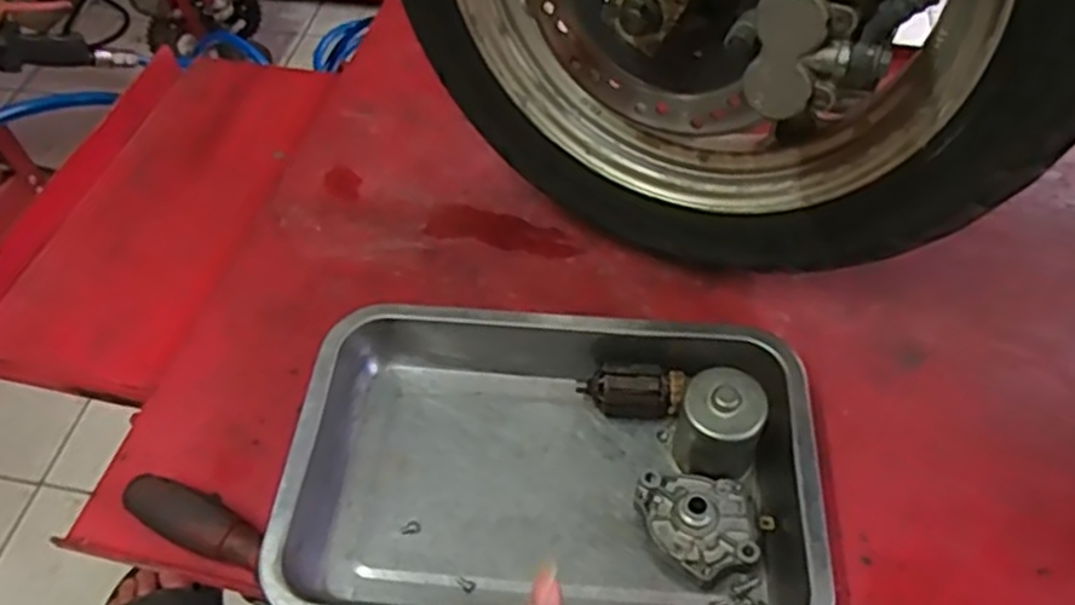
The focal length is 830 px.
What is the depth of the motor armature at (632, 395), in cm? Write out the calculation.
Edge pixels: (576, 387), (683, 395)
True size ≈ 7.1 cm
Apparent size = √((683 - 576)² + (395 - 387)²) = 107 px
Depth = focal length × true size / apparent size = 830 × 7.1 / 107 = 55.1 cm
